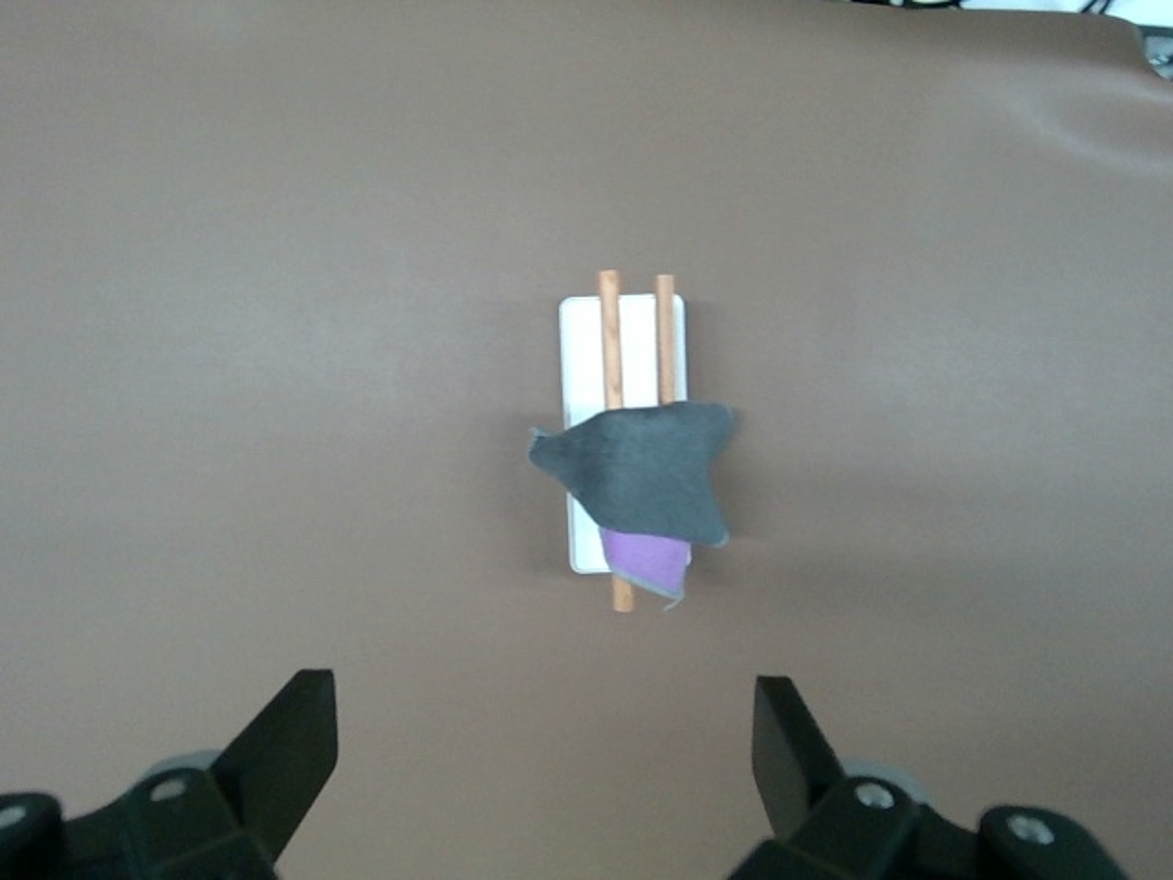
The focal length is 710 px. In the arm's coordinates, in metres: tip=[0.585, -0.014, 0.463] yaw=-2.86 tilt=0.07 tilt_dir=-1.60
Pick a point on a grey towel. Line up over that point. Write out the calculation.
Grey towel: at (633, 466)
Spot straight below the gripper: (571, 506)
Error right in the image ≈ 0.045 m
Error up in the image ≈ 0.041 m
Image right, in the arm's axes = (cos(yaw), sin(yaw)) = (cos(-2.86), sin(-2.86)) = (-0.961, -0.278)
Image up, in the arm's axes = (-sin(yaw), cos(yaw)) = (0.278, -0.961)
Move = error right × image right + error up × image up = 0.045 × (-0.961, -0.278) + 0.041 × (0.278, -0.961) = (-0.032, -0.052) m
New position = tip + move = (0.585, -0.014) + (-0.032, -0.052) = (0.553, -0.066) m
Length of the move = √((-0.032)² + (-0.052)²) = 0.061 m
Lined up before moving (within 0.02 m)? 0.061 ≥ 0.02, so no
